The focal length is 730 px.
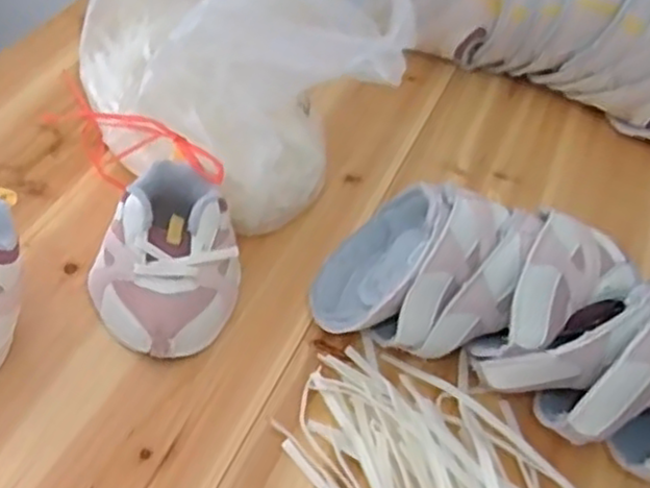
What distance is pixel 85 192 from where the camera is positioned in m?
0.558

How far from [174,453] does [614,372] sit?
0.254m

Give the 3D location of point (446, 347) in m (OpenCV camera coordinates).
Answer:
(0.074, 0.067, 0.497)

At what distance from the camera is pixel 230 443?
0.446m

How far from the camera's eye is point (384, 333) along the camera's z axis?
0.505m

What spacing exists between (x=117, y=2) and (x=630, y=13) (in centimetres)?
45.6

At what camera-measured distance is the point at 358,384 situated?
0.484 metres

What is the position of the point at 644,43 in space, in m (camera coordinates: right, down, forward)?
(0.271, -0.176, 0.716)

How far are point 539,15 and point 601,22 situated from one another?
0.171 feet

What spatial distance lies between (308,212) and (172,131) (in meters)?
0.132

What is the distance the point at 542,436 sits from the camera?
19.95 inches

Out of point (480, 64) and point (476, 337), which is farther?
point (480, 64)

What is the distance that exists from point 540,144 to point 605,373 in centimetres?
32.3

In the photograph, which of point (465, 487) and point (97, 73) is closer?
point (465, 487)

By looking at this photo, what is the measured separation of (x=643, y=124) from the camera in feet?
2.477

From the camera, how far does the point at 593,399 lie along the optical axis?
1.491ft

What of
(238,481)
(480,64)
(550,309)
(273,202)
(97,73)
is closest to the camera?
(238,481)

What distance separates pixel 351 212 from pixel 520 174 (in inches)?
6.82

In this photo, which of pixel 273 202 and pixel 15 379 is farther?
pixel 273 202

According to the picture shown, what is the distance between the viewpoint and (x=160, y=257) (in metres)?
0.481

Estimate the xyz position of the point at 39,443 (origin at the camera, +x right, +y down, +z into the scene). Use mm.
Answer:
(-172, 121, 415)

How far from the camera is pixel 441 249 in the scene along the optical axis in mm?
478

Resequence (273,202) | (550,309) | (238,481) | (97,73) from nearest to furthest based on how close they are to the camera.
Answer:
(238,481) → (550,309) → (273,202) → (97,73)
